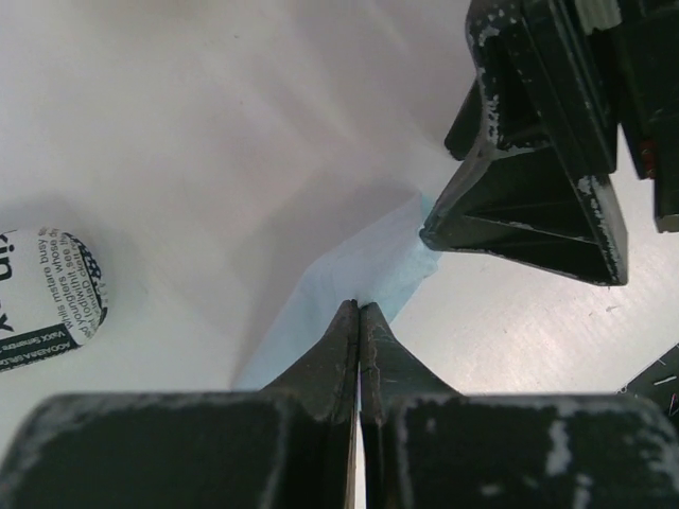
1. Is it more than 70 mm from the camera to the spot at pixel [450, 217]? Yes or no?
Yes.
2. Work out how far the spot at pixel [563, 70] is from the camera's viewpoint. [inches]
Looks like 3.4 in.
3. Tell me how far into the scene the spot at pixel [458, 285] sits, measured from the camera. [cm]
Approximately 22.3 cm.
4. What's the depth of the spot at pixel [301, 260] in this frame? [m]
Estimated at 0.229 m.
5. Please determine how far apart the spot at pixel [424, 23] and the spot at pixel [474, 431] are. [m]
Estimated: 0.230 m.
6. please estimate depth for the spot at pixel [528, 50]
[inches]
The camera is 3.4 in from the spot at pixel [528, 50].
